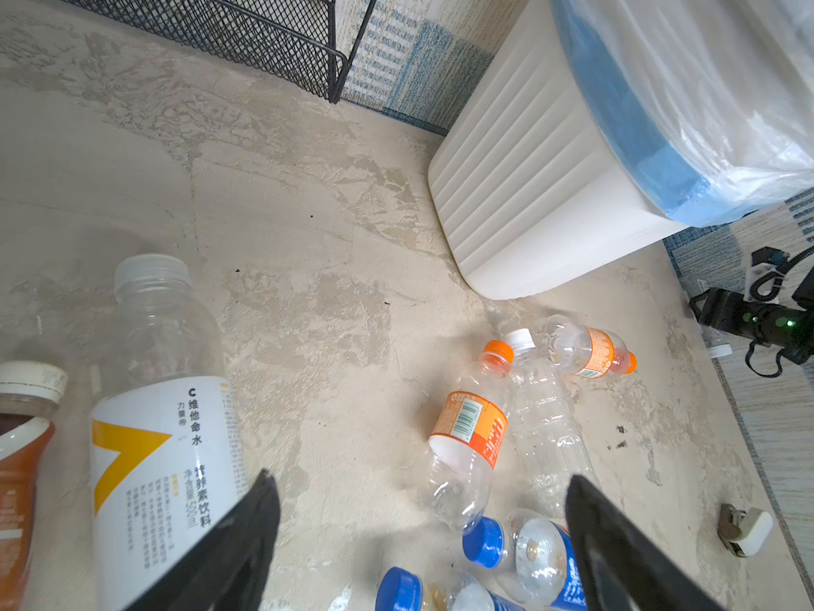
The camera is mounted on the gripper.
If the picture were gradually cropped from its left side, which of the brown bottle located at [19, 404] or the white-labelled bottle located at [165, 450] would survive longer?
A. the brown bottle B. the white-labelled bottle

B

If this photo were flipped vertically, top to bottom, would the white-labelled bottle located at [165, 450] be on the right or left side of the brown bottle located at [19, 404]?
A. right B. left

A

